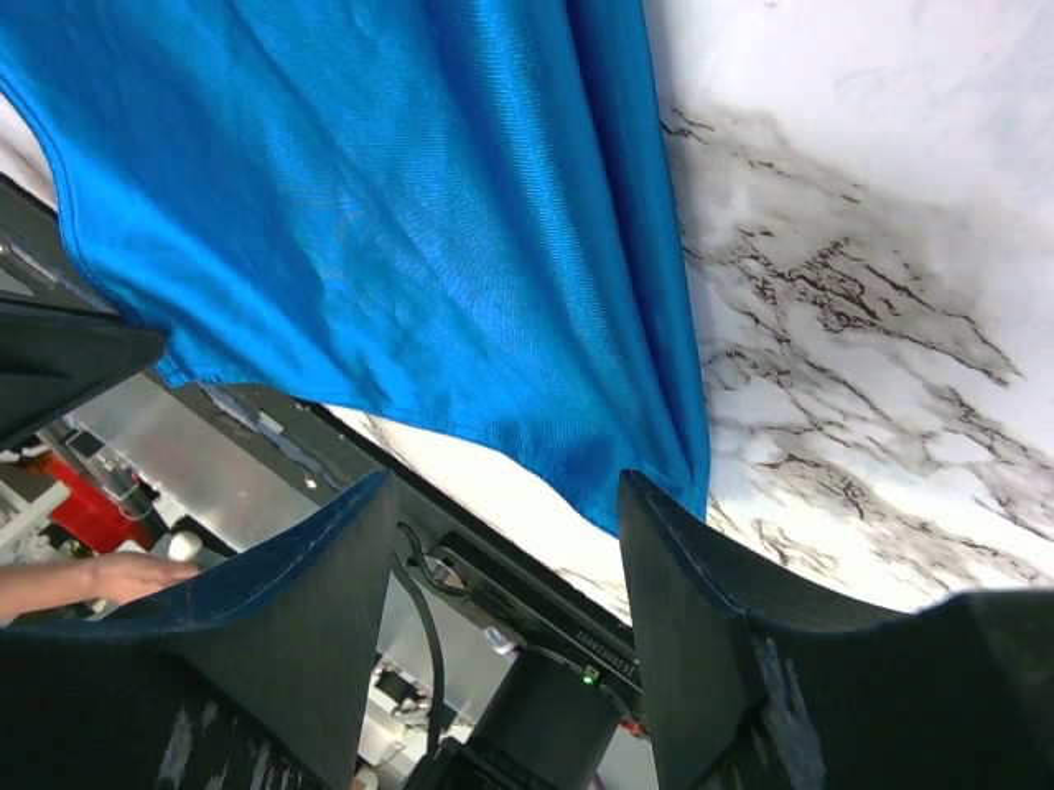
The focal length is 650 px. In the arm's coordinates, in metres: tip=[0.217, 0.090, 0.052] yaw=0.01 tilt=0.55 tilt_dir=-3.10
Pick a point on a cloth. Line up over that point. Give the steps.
Cloth: pixel (392, 209)
Where the gripper would land: (578, 383)
Gap right in the picture: about -0.055 m
Gap up in the picture: about 0.033 m
Picture right, in the arm's axes = (cos(yaw), sin(yaw)) = (cos(0.01), sin(0.01)) = (1.000, 0.010)
Picture up, in the arm's axes = (-sin(yaw), cos(yaw)) = (-0.010, 1.000)
Move = gap right * picture right + gap up * picture up = -0.055 * (1.000, 0.010) + 0.033 * (-0.010, 1.000) = (-0.055, 0.032) m
Goal = tip + move = (0.217, 0.090) + (-0.055, 0.032) = (0.162, 0.122) m
Distance to move = sqrt((-0.055)^2 + 0.032^2) = 0.064 m
Lined up before moving (within 0.02 m)? 0.064 >= 0.02, so no
